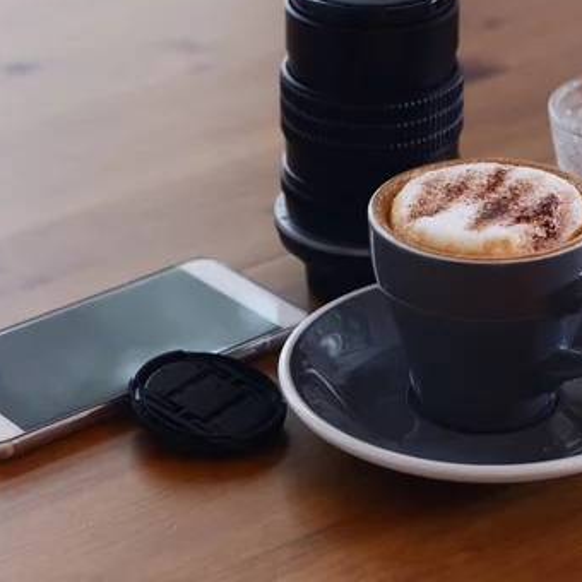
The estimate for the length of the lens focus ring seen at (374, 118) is 2.7 inches.
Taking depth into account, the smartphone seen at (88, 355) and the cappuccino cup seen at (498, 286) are 7.1 inches apart.
